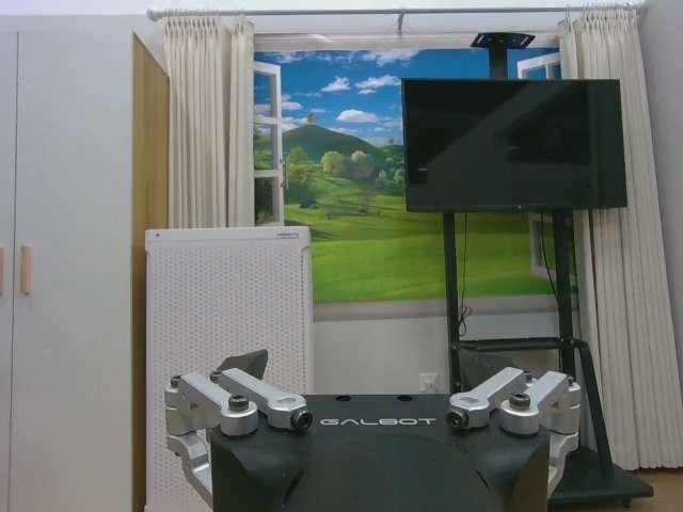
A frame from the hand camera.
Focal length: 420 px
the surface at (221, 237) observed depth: 1.39 metres
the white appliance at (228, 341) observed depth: 1.41 metres
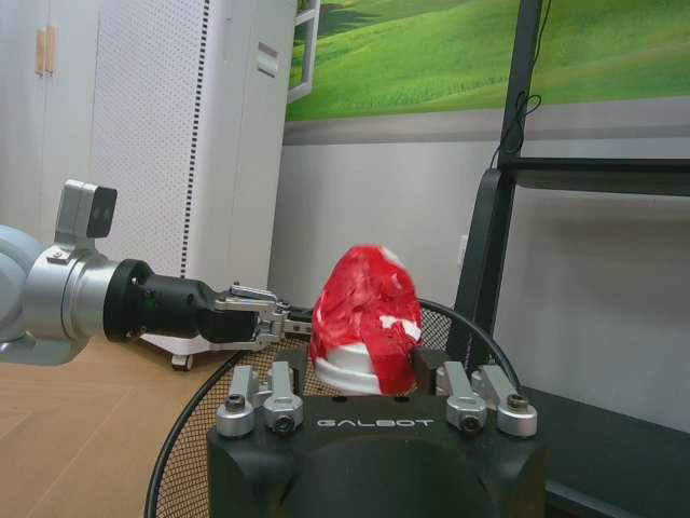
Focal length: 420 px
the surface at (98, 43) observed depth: 1.29 metres
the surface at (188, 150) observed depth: 1.02 metres
